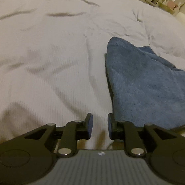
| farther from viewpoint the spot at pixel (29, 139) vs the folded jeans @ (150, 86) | the folded jeans @ (150, 86) |
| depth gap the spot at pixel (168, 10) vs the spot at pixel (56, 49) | 1157 millimetres |
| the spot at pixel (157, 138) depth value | 69 millimetres |
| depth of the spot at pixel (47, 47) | 236 millimetres |
